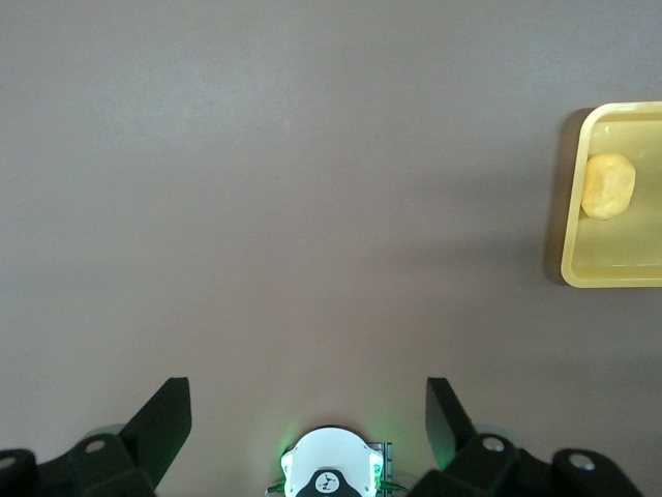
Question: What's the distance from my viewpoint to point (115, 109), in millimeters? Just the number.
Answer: 563

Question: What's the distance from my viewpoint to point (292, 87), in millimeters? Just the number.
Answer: 550

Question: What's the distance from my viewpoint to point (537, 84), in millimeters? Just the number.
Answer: 540

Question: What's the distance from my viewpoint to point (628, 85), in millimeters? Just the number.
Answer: 536

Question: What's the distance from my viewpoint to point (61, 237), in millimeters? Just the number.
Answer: 620

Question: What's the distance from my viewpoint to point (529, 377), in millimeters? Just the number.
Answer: 661

